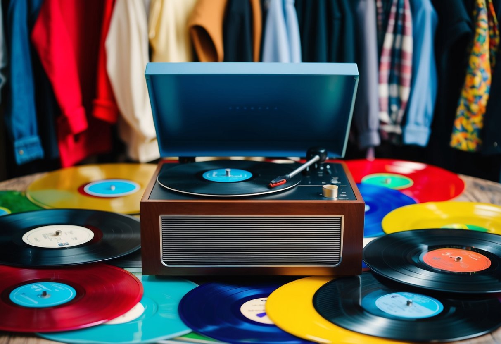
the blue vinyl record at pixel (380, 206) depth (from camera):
179.7cm
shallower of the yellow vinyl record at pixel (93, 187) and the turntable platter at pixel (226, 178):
The turntable platter
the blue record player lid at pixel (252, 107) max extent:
40.1cm
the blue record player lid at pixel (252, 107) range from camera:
164.9cm
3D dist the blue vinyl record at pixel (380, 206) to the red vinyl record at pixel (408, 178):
26.1cm
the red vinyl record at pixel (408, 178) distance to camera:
202.7cm
